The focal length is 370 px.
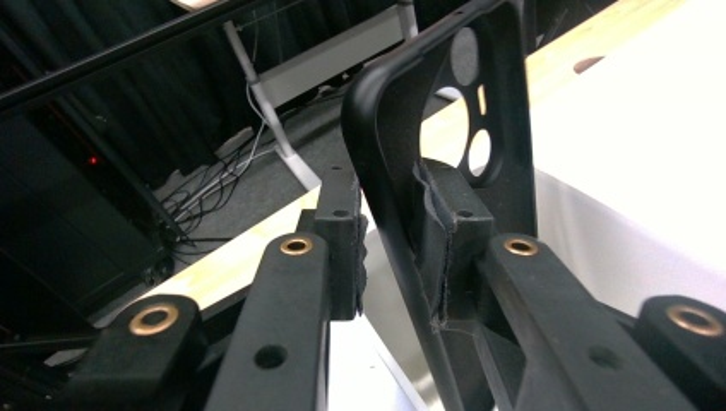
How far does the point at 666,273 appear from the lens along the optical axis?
127 millimetres

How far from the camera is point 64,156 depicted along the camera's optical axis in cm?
102.4

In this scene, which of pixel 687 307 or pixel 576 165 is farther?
pixel 576 165

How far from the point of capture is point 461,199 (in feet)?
0.289

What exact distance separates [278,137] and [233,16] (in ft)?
2.589

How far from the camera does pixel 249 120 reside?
195.4cm

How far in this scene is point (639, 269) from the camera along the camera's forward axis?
138 mm

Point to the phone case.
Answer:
[446,154]

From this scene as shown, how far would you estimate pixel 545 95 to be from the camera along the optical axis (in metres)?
0.387

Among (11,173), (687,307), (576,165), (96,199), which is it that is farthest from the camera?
(96,199)

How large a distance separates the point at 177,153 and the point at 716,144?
1.972m

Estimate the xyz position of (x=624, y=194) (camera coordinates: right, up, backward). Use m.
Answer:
(0.178, 0.008, -0.251)

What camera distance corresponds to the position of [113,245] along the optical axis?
47.49 inches

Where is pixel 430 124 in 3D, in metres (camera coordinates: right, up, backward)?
(0.075, 0.090, -0.409)

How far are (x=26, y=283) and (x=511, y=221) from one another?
136.3cm

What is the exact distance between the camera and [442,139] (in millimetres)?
378

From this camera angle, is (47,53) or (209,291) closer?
(209,291)

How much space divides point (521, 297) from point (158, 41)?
919 millimetres
